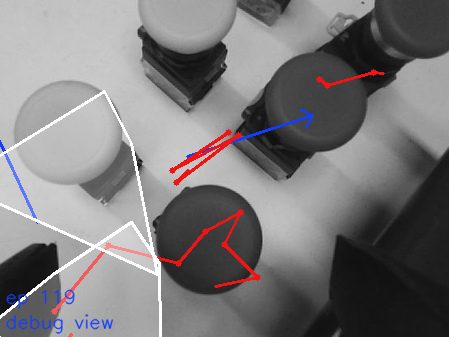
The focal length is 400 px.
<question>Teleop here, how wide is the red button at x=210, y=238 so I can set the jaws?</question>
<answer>3.8 centimetres</answer>
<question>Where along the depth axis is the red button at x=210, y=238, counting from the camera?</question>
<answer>14.0 centimetres</answer>
